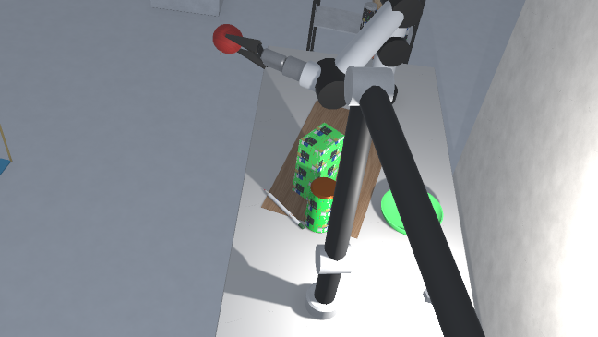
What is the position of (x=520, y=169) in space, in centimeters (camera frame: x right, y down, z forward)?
(59.7, 0.2, 158.8)

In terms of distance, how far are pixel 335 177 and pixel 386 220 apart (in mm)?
169

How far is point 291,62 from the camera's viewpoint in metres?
1.446

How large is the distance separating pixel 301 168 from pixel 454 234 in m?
0.393

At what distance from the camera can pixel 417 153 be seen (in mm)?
1576

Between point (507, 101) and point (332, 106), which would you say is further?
point (507, 101)

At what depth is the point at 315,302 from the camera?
3.859 feet

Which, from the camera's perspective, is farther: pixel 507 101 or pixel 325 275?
pixel 507 101

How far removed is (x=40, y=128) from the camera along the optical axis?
2651 mm

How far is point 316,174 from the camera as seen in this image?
52.73 inches

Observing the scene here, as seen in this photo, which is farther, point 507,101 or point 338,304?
point 507,101

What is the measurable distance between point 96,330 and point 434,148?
126.9 cm

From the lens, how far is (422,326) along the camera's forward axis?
1.203 m

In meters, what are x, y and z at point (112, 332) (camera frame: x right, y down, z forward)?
(-0.627, 0.552, 2.000)

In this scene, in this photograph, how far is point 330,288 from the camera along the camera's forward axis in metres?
1.136

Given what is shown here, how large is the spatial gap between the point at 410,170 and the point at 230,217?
5.625ft

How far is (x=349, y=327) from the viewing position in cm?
118.4

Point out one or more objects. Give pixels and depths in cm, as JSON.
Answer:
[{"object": "can", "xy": [319, 204], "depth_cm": 127.6}, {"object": "box", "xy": [317, 157], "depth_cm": 130.6}]
